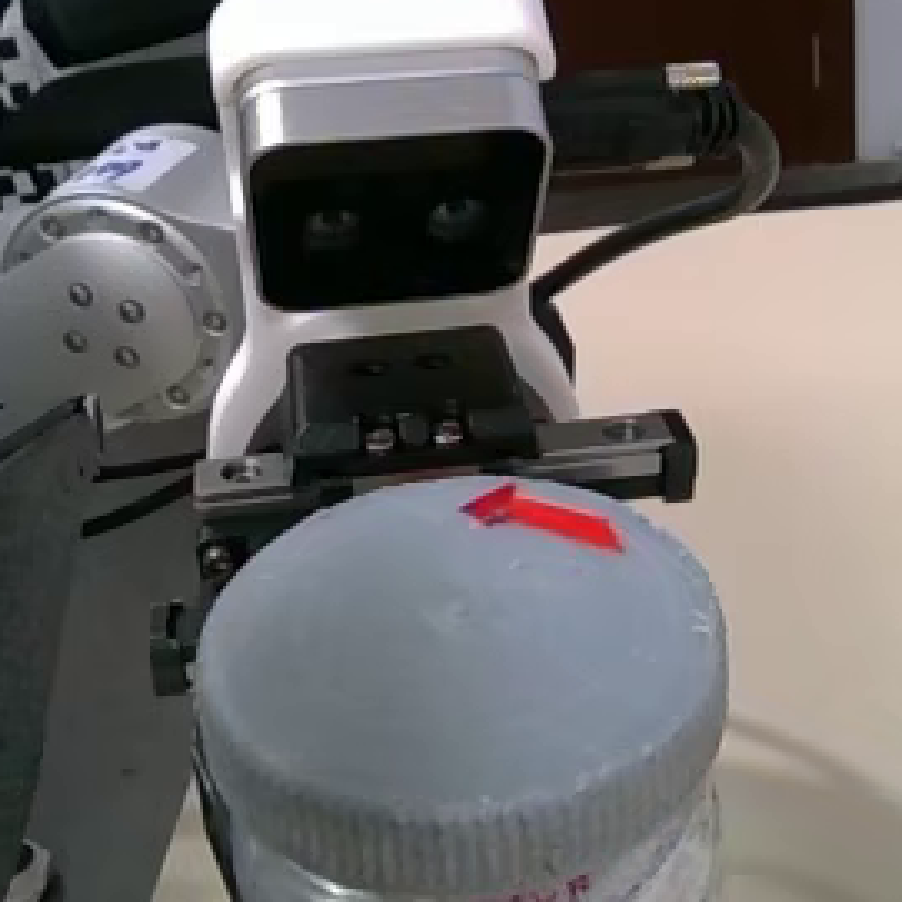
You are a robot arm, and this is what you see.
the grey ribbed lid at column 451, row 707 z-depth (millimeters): 115
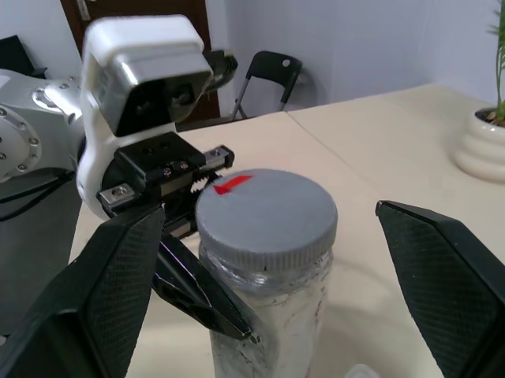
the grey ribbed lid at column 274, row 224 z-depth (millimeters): 102
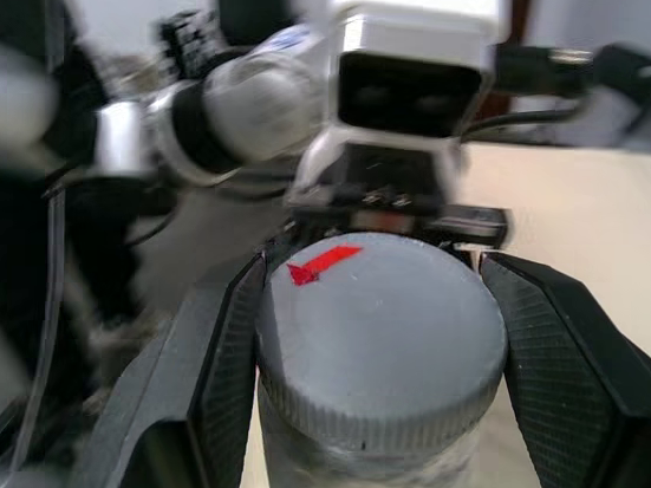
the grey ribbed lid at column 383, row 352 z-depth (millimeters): 79
